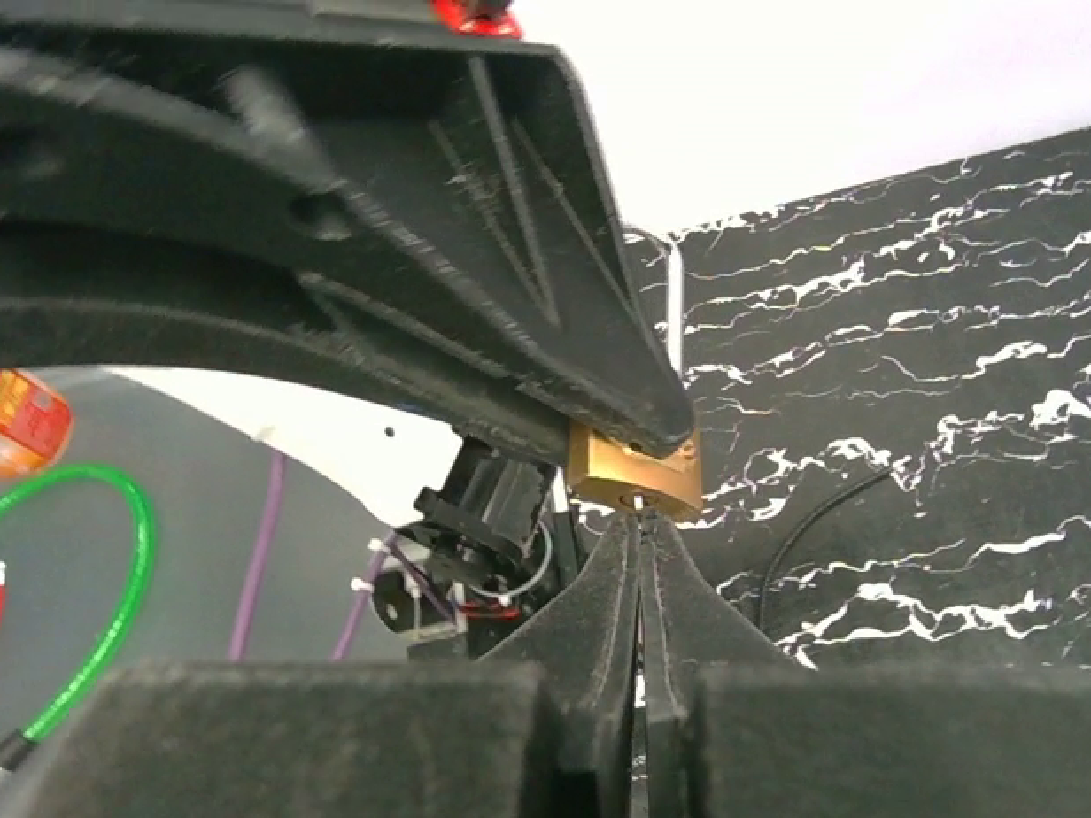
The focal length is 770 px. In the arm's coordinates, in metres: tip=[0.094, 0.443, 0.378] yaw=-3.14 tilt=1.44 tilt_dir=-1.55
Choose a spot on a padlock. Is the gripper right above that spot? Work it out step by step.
Padlock: at (634, 477)
Going straight down, the gripper lands at: (722, 786)
Error right in the image ≈ 0.000 m
Error up in the image ≈ 0.009 m
Image right, in the arm's axes = (cos(yaw), sin(yaw)) = (cos(-3.14), sin(-3.14)) = (-1.000, -0.002)
Image up, in the arm's axes = (-sin(yaw), cos(yaw)) = (0.002, -1.000)
Move = error right × image right + error up × image up = 0.000 × (-1.000, -0.002) + 0.009 × (0.002, -1.000) = (0.000, -0.009) m
Target = tip + move = (0.094, 0.443) + (0.000, -0.009) = (0.094, 0.434) m
Length of the move = √(0.000² + (-0.009)²) = 0.009 m
Lined up (within 0.02 m)? 0.009 < 0.02, so yes
